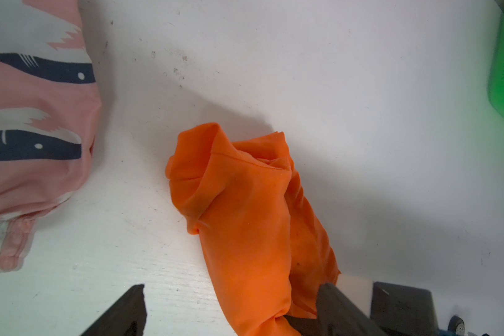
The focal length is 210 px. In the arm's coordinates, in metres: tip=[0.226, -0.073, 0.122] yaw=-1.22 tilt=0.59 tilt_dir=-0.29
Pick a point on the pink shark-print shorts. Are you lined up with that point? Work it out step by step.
Pink shark-print shorts: pixel (4, 136)
Spot straight below the gripper: (200, 243)
Offset right in the image ≈ -0.118 m
Offset up in the image ≈ 0.072 m
Image right, in the arm's axes = (cos(yaw), sin(yaw)) = (cos(-1.22), sin(-1.22)) = (0.344, -0.939)
Image up, in the arm's axes = (-sin(yaw), cos(yaw)) = (0.939, 0.344)
Move = offset right × image right + offset up × image up = -0.118 × (0.344, -0.939) + 0.072 × (0.939, 0.344) = (0.027, 0.136) m
Goal = tip + move = (0.226, -0.073) + (0.027, 0.136) = (0.253, 0.063) m
Distance to move = √(0.027² + 0.136²) = 0.139 m
Lined up (within 0.02 m)? 0.139 ≥ 0.02, so no
